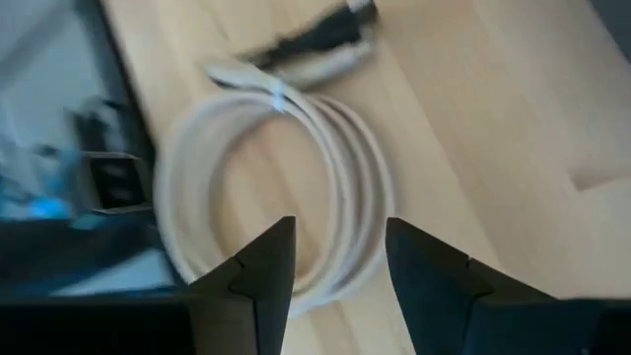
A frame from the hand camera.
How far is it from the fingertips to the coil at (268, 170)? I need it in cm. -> 11.9 cm
